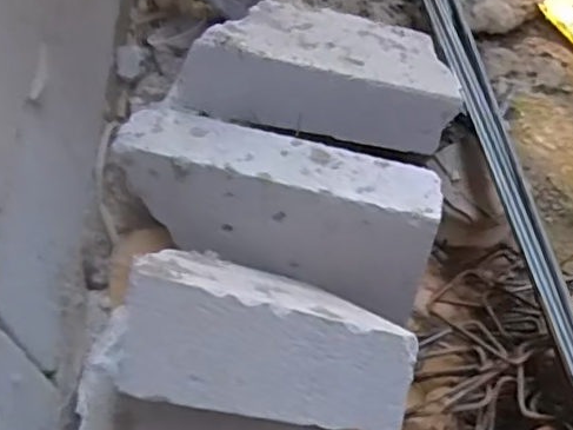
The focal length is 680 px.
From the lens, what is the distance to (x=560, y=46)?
97.7 cm

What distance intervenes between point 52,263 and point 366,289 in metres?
0.288

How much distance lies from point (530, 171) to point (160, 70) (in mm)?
495

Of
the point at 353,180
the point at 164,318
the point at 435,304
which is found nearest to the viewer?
the point at 164,318

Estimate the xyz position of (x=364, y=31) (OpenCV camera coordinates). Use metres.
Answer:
(0.091, -0.216, 0.791)

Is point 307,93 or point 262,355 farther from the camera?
point 307,93

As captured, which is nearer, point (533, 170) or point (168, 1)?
point (533, 170)

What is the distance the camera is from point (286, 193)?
23.40 inches

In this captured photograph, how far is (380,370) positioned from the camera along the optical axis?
47.2cm

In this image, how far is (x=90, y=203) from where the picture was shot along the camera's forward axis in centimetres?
73.0

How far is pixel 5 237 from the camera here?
1.670 ft

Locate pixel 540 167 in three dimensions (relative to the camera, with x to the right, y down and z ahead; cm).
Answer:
(32.0, -5.9, 85.1)

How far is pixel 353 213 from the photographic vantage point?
586 millimetres

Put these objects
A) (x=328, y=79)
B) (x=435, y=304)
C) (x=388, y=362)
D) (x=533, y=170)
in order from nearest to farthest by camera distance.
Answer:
(x=388, y=362)
(x=328, y=79)
(x=435, y=304)
(x=533, y=170)

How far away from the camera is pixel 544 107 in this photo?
2.976ft

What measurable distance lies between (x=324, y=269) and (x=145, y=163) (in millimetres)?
192

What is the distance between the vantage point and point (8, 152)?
51.4cm

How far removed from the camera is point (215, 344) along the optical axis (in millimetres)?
423

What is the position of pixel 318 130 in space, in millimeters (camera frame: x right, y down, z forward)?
(33, -89, 704)

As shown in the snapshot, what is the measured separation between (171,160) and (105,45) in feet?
0.850

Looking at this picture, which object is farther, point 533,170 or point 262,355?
point 533,170

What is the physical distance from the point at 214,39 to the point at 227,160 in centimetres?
12.2

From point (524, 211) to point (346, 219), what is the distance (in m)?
0.183
